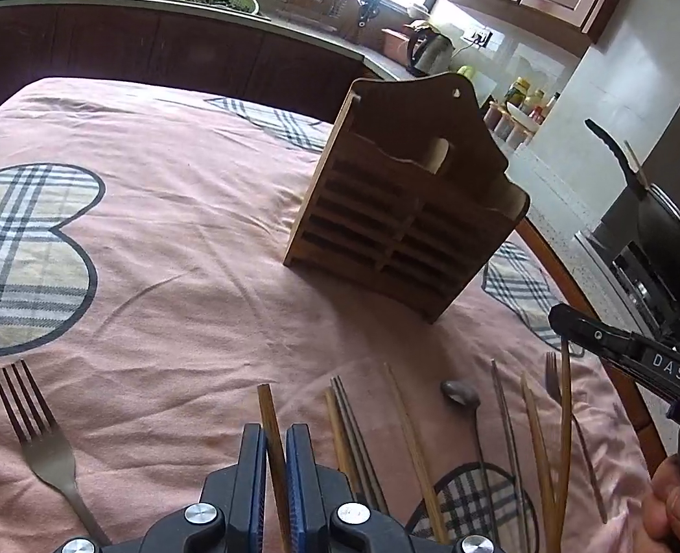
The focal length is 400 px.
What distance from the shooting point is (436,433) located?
0.860 feet

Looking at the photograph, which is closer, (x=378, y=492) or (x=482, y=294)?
(x=378, y=492)

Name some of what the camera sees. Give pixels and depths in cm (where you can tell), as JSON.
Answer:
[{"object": "spoon", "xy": [461, 393], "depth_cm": 30.2}, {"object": "pink tablecloth", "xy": [166, 253], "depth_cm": 28.3}, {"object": "wooden chopstick", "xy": [269, 417]}, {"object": "wooden utensil holder", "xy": [406, 202], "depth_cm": 29.2}, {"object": "fork", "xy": [35, 429], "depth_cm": 14.7}]

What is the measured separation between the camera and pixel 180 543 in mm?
61

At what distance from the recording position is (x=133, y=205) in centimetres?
30.5

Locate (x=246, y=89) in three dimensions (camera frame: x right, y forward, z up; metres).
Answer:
(-0.284, 1.255, 0.623)

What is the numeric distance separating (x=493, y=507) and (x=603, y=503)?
0.148m

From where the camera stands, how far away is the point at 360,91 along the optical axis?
29.7 cm

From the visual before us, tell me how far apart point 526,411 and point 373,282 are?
17.5 cm

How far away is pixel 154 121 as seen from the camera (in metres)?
0.422

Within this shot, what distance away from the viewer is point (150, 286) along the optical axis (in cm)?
25.1

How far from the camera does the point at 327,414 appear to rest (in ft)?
0.777

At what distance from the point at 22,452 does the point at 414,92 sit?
13.35 inches

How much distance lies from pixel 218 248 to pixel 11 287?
0.517ft

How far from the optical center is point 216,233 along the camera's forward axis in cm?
32.2

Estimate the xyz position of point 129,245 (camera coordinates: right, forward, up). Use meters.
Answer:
(-0.148, 0.272, 0.025)

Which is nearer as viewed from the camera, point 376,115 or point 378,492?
point 378,492

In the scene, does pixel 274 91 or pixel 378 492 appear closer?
pixel 378 492
